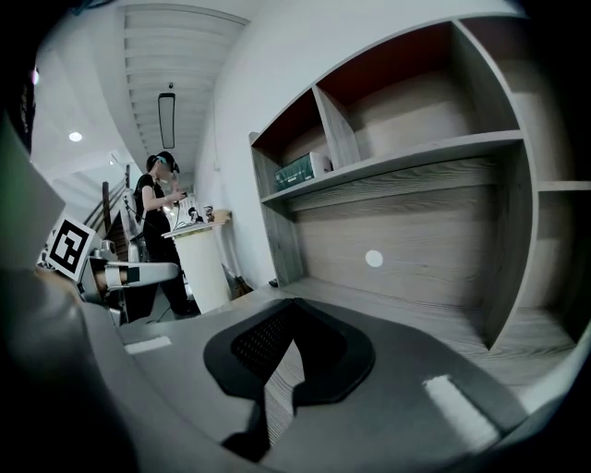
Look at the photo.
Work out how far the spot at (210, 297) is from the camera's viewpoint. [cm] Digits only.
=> 85.3
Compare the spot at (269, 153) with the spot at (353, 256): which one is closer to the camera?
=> spot at (353, 256)
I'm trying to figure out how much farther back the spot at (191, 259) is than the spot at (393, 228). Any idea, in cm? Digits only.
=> 49.6
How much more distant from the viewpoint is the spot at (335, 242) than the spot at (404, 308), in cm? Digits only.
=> 15.8
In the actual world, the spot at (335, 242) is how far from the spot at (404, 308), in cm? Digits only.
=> 27.5
